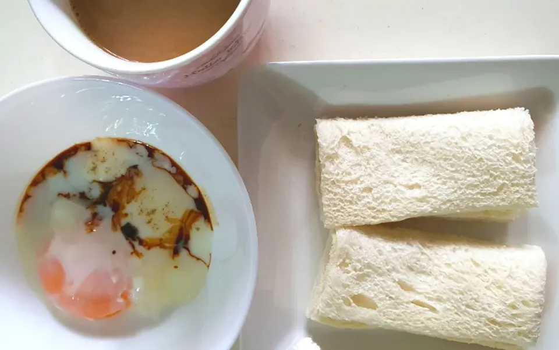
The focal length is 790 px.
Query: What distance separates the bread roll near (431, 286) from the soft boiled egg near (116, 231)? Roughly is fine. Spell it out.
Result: fourteen centimetres
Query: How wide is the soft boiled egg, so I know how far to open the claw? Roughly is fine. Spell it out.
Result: nine centimetres
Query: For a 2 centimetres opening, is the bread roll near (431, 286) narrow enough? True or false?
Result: false
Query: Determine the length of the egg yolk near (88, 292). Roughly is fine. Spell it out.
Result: four centimetres
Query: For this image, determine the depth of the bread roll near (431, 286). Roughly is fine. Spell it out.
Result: thirty-five centimetres
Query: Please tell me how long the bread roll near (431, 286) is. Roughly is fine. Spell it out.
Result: ten centimetres
